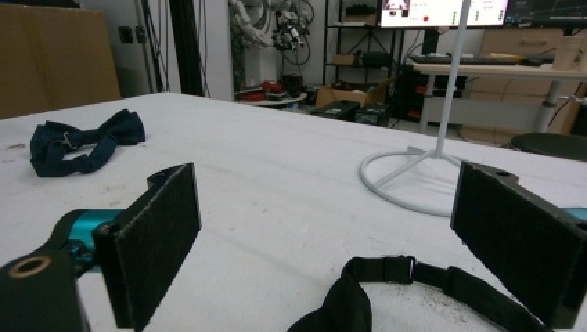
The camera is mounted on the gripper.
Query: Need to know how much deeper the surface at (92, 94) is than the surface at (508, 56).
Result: 32.3 centimeters
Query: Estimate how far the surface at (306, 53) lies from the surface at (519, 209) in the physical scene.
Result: 360.9 centimeters
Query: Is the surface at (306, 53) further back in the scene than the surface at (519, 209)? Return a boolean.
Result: True
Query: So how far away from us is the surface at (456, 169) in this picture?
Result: 31.7 centimeters
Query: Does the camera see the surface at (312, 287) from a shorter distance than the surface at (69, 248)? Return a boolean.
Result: False
